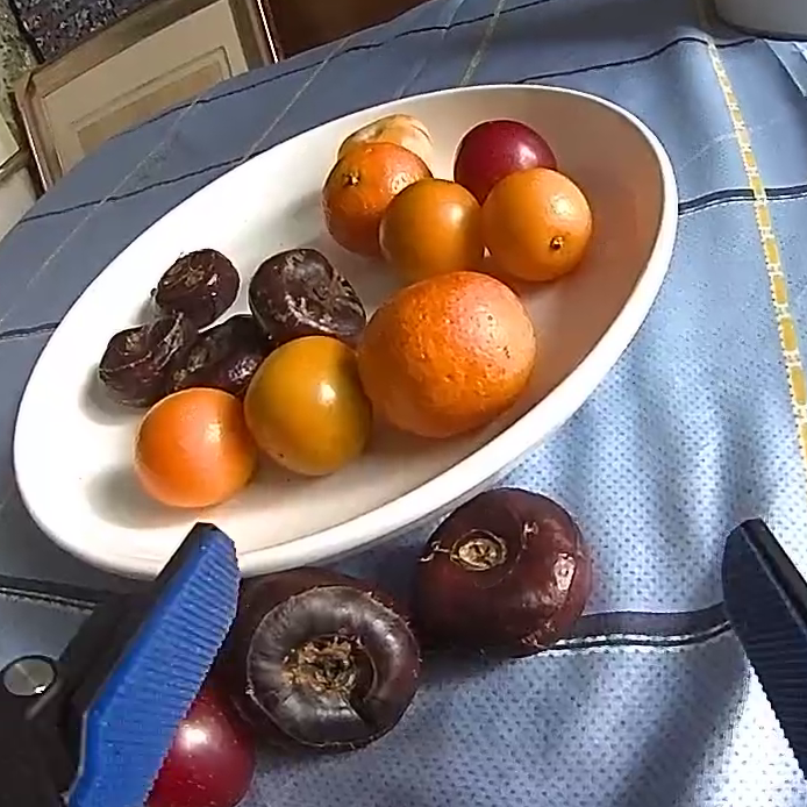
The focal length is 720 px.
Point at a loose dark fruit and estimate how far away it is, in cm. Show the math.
Pixel: (502, 568)
Edges: (415, 564), (594, 579)
Apparent span = sqrt((594 - 415)^2 + (579 - 564)^2) = 180 px
Actual span: about 4.0 cm
Depth = focal length * actual span / apparent span = 720 * 4.0 / 180 = 16.0 cm
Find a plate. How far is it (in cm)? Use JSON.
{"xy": [628, 292], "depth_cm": 18.7}
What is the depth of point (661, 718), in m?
0.130
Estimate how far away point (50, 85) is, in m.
1.217
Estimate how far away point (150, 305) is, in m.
0.306
